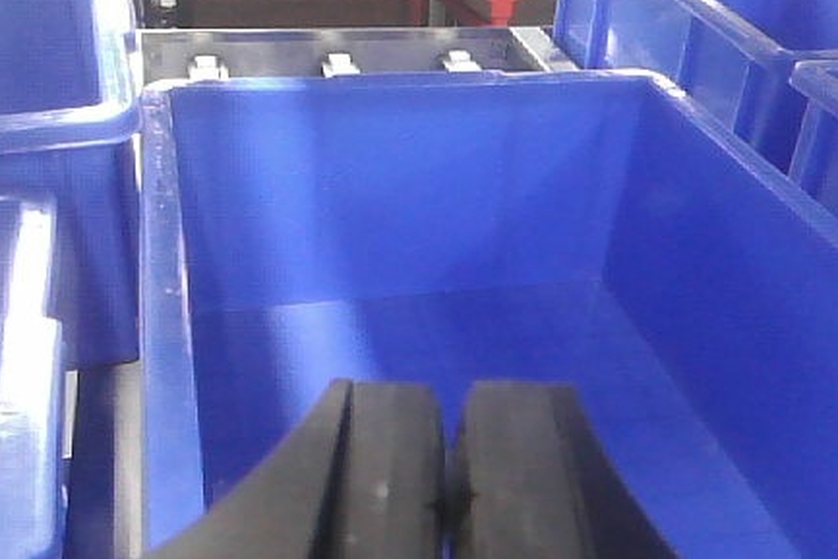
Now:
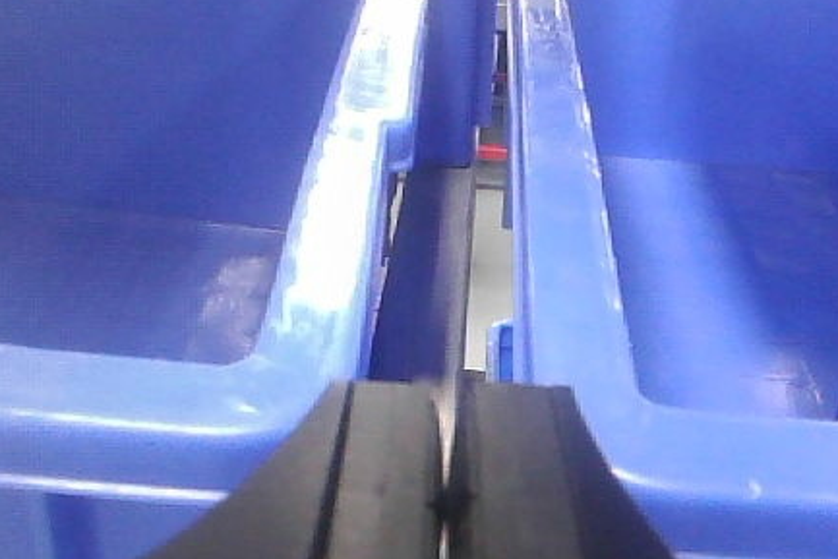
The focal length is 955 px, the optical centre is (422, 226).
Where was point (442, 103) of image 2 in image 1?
[102, 317]
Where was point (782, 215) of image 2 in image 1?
[422, 347]
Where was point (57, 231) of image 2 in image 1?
out of view
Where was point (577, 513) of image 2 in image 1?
on the gripper
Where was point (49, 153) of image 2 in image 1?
out of view
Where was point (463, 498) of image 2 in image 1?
on the gripper
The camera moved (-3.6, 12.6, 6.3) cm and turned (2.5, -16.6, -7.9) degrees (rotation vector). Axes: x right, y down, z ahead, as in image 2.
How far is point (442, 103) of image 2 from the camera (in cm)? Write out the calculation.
Same point in image 1: (102, 317)
Lens distortion: small
Without the rotation = (102, 317) rotated by (-2.5, 16.6, 7.9) degrees = (377, 329)
Parallax in y = 329 - 103 = 226 px
Pixels from centre = 329 - 226 = 103 px
Depth = (focal length · move down - pixels from centre · move ahead) / parallax = (955 · 12.6 - 103 · 6.3) / 226 = (12033 - 648.9) / 226 = 11384.1 / 226 = 50.4 cm
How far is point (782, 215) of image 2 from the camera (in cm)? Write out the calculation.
Same point in image 1: (422, 347)
Lens distortion: small
Without the rotation = (422, 347) rotated by (-2.5, 16.6, 7.9) degrees = (686, 414)
Parallax in y = 414 - 215 = 199 px
Pixels from centre = 414 - 226 = 188 px
Depth = (focal length · move down - pixels from centre · move ahead) / parallax = (955 · 12.6 - 188 · 6.3) / 199 = (12033 - 1184.4) / 199 = 10848.6 / 199 = 54.5 cm
